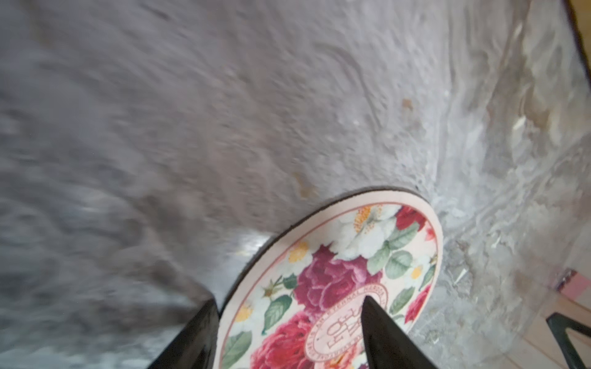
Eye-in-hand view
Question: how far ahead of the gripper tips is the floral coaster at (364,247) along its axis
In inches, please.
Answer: 1.1 in forward.

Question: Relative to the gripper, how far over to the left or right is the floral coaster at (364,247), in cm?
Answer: Just about 4.1 cm right.

